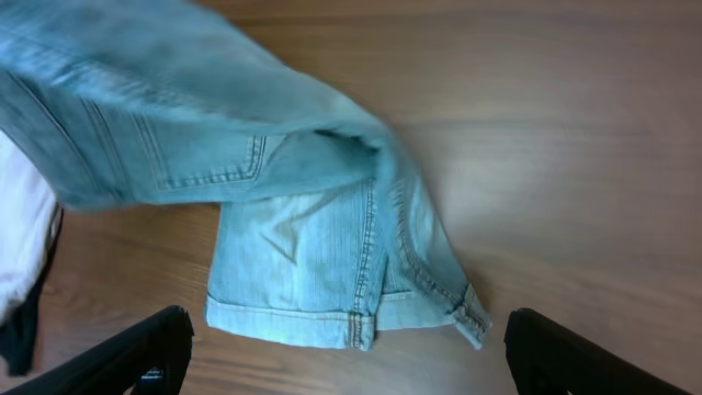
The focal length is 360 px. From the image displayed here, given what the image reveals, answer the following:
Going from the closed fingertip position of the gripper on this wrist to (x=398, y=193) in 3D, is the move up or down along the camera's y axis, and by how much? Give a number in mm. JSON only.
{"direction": "up", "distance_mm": 37}

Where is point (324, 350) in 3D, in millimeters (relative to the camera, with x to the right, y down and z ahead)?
(-24, 157, 361)

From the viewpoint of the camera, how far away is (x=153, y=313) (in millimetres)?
435

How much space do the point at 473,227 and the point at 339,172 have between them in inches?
5.27

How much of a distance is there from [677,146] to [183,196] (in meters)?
0.439

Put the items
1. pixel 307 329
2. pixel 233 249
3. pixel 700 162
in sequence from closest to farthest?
pixel 700 162, pixel 307 329, pixel 233 249

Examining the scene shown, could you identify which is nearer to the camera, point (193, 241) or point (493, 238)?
point (493, 238)

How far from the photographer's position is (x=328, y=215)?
14.09 inches

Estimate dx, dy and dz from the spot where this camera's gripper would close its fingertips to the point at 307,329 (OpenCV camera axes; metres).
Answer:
(-0.041, 0.102, 0.268)

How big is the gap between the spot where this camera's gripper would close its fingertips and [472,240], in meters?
0.253

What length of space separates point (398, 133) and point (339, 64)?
0.099 meters

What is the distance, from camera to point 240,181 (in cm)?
35.5

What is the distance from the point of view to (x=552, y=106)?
1.001 feet

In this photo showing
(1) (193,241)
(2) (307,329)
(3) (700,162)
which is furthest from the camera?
(1) (193,241)

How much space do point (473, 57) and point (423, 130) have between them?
80 mm

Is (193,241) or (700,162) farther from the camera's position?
(193,241)

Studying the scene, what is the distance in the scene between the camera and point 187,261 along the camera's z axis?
0.422 m

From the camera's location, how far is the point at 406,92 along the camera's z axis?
1.140 feet

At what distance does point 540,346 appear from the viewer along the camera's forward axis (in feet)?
0.258

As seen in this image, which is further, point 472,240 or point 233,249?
point 233,249

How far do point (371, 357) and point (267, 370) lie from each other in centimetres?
11.9

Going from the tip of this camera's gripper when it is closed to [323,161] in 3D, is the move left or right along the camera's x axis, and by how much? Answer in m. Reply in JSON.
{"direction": "left", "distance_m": 0.023}

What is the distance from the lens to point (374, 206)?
1.126 ft

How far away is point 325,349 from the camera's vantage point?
36.0 cm

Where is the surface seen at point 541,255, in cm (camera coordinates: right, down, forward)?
(16.5, 5.1, 30.2)

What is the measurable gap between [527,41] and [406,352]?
30.5 cm

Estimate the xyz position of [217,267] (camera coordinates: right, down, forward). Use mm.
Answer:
(-147, 81, 402)
